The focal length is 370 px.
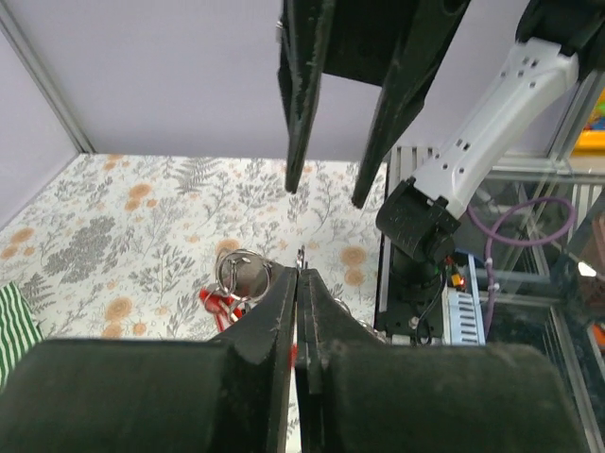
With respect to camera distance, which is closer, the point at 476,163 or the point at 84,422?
the point at 84,422

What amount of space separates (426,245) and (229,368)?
1.328 ft

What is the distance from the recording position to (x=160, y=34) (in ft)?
2.195

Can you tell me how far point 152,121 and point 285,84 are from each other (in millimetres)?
735

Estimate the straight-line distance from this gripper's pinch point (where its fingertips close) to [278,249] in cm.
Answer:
44.0

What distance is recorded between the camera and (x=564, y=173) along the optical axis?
2.120ft

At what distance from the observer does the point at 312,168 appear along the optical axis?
72.5 centimetres

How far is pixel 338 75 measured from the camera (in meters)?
0.188

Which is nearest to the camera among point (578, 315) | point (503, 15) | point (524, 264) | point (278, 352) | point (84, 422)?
point (84, 422)

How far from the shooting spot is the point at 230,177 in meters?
0.733

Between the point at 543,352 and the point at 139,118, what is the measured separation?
854 mm

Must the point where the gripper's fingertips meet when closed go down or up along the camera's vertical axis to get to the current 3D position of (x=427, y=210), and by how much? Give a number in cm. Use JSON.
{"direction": "up", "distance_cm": 4.1}

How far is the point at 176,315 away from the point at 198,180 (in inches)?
12.23

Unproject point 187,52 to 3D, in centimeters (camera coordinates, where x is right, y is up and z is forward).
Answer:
(-22.0, 33.7, 68.4)

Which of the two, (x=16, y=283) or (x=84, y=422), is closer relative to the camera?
(x=84, y=422)

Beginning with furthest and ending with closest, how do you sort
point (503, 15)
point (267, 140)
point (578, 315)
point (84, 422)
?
point (267, 140) → point (503, 15) → point (578, 315) → point (84, 422)

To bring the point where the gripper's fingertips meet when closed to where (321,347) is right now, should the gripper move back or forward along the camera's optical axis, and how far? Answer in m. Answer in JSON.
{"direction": "back", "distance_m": 0.078}

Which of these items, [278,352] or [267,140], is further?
[267,140]

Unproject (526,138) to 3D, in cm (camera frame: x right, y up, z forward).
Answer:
(40.9, 17.2, 67.2)

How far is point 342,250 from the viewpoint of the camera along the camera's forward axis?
1.877 ft

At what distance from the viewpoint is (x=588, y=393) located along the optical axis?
1.307 ft

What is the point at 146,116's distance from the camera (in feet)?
2.651

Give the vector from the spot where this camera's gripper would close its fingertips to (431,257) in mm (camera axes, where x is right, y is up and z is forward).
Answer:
(148, -11, 269)

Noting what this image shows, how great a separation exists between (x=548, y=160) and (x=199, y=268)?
0.650 m

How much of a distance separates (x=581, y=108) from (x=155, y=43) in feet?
2.483

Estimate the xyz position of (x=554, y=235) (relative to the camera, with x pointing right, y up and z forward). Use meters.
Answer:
(0.356, -0.006, 0.519)

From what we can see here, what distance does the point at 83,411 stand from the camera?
0.098ft
